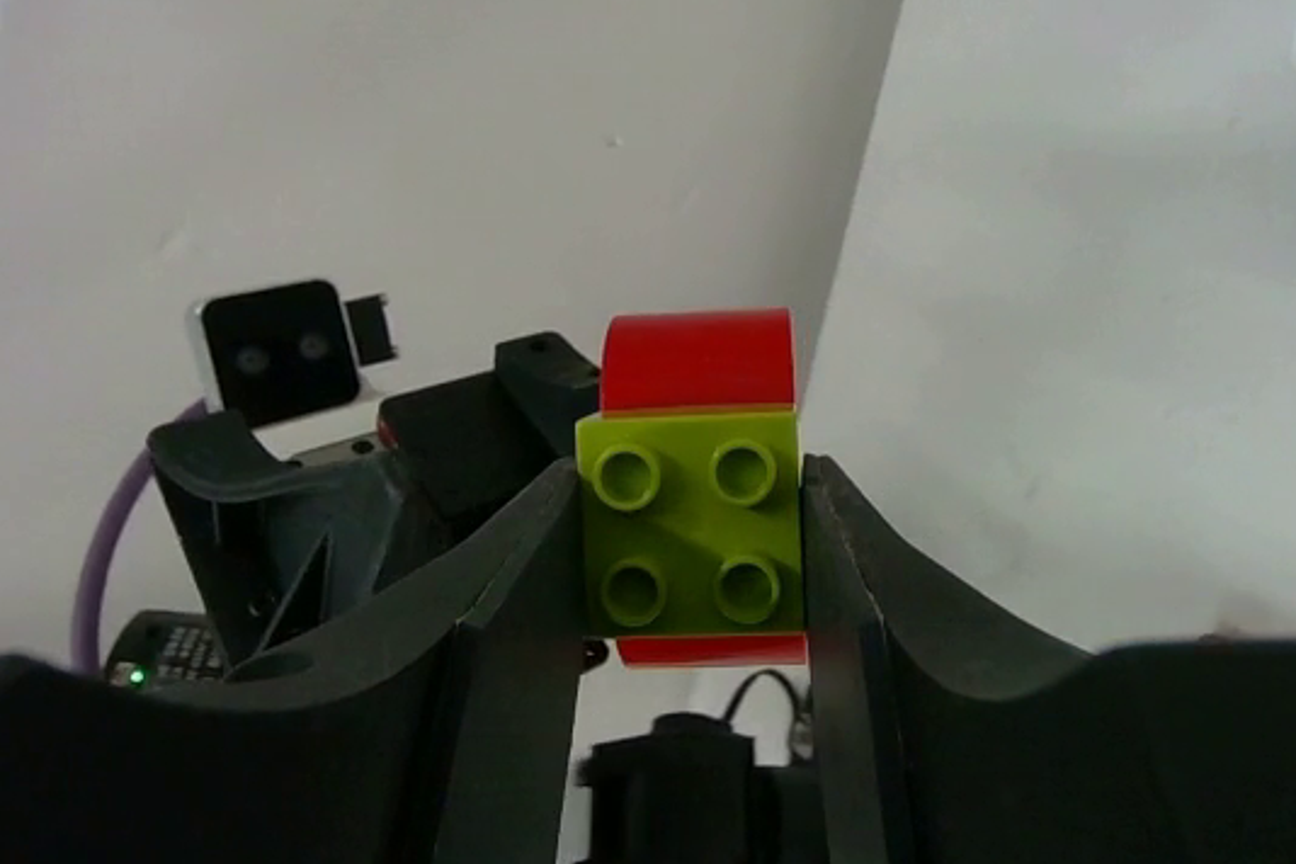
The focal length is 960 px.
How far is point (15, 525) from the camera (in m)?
0.627
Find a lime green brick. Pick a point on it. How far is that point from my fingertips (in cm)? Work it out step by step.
Where the fingertips would meet: pixel (699, 476), depth ≈ 14.9 cm
Lime green brick: pixel (692, 527), depth ≈ 13.7 cm
Ahead = object depth - fingertip depth = 13.7 - 14.9 = -1.2 cm
Right of the fingertips ≈ 0.0 cm
Down from the fingertips ≈ 0.6 cm
Distance = √(ahead² + right² + down²) = √((-1.2)² + 0.0² + 0.6²) = 1.3 cm
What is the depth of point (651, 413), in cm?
14.5
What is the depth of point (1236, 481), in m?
0.322
